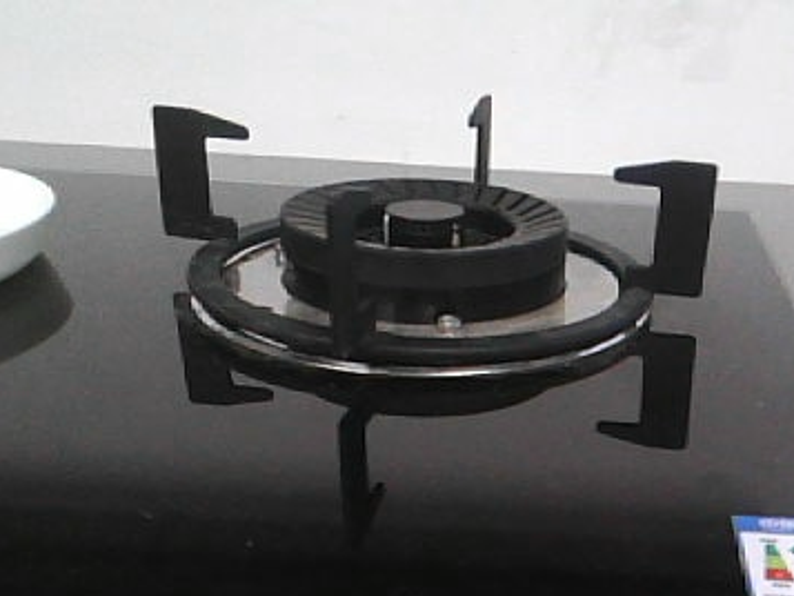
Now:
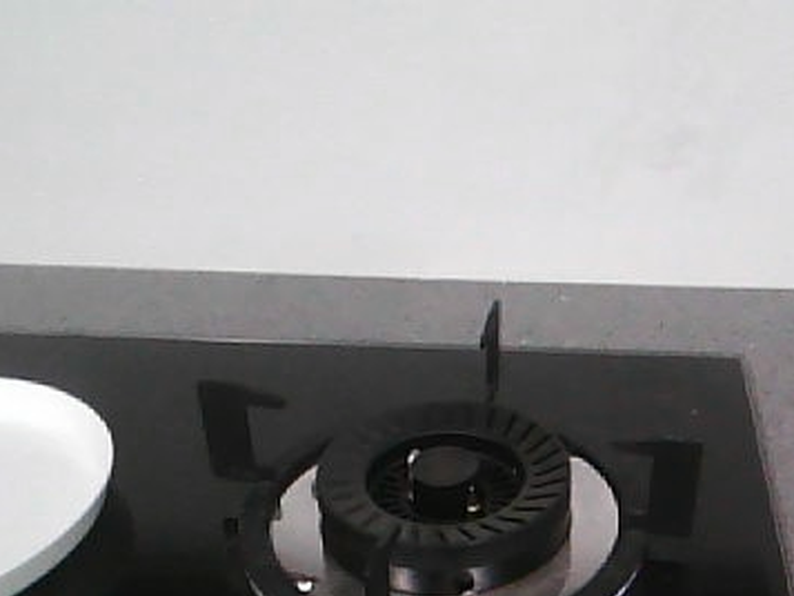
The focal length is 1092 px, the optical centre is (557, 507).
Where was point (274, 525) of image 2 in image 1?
[230, 271]
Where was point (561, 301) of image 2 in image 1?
[555, 181]
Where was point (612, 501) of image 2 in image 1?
[612, 277]
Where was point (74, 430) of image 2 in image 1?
[15, 201]
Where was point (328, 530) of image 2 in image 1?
[289, 256]
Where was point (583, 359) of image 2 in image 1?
[578, 209]
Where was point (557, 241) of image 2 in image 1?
[551, 127]
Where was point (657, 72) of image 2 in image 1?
out of view
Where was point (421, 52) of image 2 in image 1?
out of view
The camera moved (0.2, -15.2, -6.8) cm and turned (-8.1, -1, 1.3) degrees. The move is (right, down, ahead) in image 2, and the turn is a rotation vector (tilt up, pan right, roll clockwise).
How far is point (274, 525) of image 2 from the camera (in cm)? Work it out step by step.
In image 1: (230, 271)
Lens distortion: small
With the camera's turn undone = (230, 271) rotated by (8.1, 1, -1.3) degrees = (230, 113)
Parallax in y = 113 - 525 = -412 px
Pixels from centre = 113 - 507 = -394 px
Depth = (focal length * move down - pixels from centre * move ahead) / parallax = (1092 * (-15.2) - (-394) * (-6.8)) / (-412) = (-16598.4 - 2679.2) / (-412) = -19277.6 / (-412) = 46.8 cm
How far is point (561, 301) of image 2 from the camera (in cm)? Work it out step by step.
In image 1: (555, 181)
Lens distortion: small
With the camera's turn undone = (555, 181) rotated by (8.1, 1, -1.3) degrees = (565, 4)
Parallax in y = 4 - 301 = -297 px
Pixels from centre = 4 - 507 = -503 px
Depth = (focal length * move down - pixels from centre * move ahead) / parallax = (1092 * (-15.2) - (-503) * (-6.8)) / (-297) = (-16598.4 - 3420.4) / (-297) = -20018.8 / (-297) = 67.4 cm
